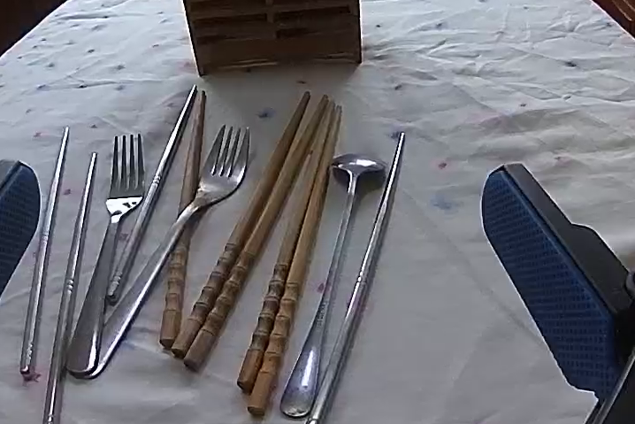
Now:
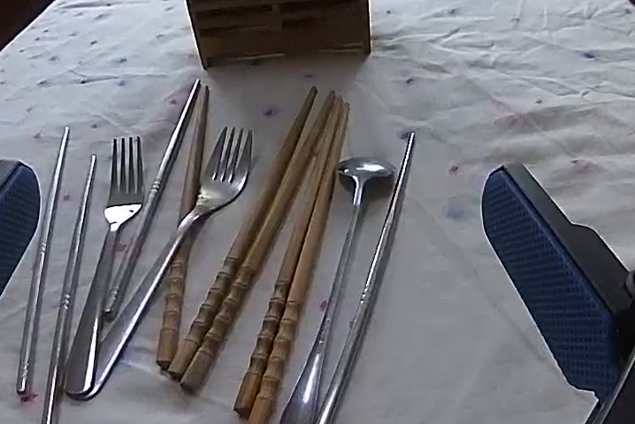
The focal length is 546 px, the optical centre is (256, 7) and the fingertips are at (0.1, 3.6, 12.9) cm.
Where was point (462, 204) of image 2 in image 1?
[451, 196]
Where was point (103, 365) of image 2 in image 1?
[107, 345]
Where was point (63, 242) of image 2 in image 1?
[65, 233]
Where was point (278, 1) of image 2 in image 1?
[273, 10]
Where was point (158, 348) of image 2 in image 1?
[161, 328]
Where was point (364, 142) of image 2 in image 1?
[356, 141]
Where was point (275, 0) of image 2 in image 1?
[270, 9]
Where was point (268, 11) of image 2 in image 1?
[263, 20]
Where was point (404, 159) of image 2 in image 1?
[395, 156]
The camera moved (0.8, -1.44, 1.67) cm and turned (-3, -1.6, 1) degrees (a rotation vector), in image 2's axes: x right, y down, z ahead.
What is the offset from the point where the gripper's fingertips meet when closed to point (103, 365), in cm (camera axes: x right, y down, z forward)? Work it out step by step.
In image 1: (107, 345)
Lens distortion: too large to triangulate
Depth: about 18.4 cm
Right of the camera: about -6.3 cm
Down from the camera: about 14.8 cm
From the fingertips = (right, down, depth) - fingertips = (-6.3, 14.8, 18.4) - (0.1, 3.6, 12.9) = (-6.4, 11.2, 5.5) cm
If I closed now, would that point be between the fingertips? no
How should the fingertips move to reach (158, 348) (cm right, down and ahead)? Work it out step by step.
In image 1: (161, 328)
Lens distortion: too large to triangulate
Depth: about 18.9 cm
Right of the camera: about -4.0 cm
Down from the camera: about 13.9 cm
From the fingertips = (right, down, depth) - fingertips = (-4.0, 13.9, 18.9) - (0.1, 3.6, 12.9) = (-4.1, 10.3, 6.0) cm
If I closed now, would that point be between the fingertips? no
